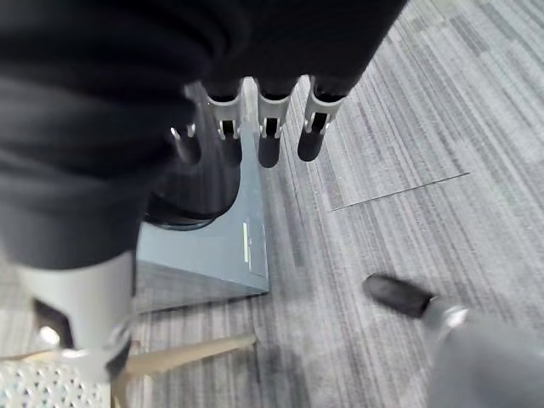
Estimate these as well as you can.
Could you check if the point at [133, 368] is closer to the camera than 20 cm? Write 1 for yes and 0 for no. 0
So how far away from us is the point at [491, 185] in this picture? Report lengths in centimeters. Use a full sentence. The point at [491, 185] sits 51.6 cm from the camera.
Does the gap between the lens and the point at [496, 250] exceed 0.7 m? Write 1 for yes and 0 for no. 0
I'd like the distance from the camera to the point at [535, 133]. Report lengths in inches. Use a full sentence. From the lens, the point at [535, 133] is about 20.2 in away.
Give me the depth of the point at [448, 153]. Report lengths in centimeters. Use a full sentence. The distance between the lens and the point at [448, 153] is 56.3 cm.
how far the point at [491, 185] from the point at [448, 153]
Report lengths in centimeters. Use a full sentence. The point at [448, 153] lies at a distance from the point at [491, 185] of about 10.2 cm.
